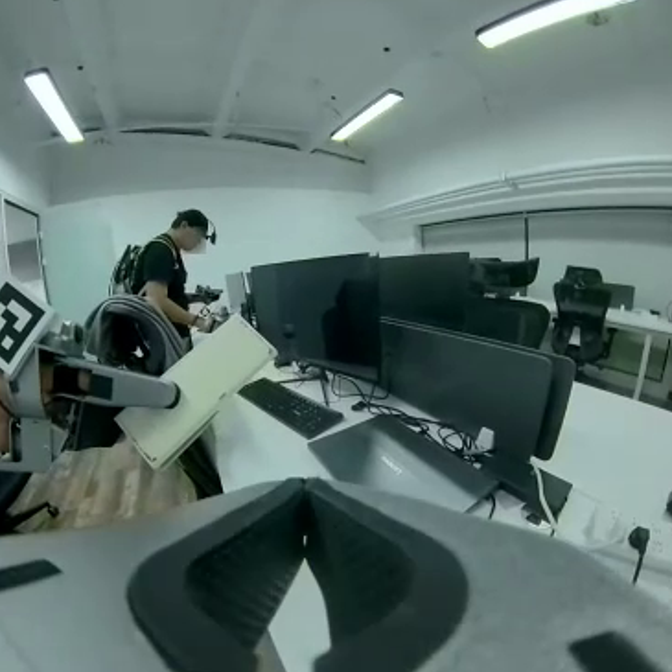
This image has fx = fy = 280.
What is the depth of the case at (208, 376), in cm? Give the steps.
Physical span ≈ 16.3 cm
Opposite edges: (135, 449), (254, 331)
Apparent span = sqrt((254 - 135)^2 + (449 - 331)^2) = 168 px
Depth = focal length * physical span / apparent span = 280 * 16.3 / 168 = 27.2 cm
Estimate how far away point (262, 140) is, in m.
4.07
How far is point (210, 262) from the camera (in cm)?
400.0
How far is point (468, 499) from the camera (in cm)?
42.3
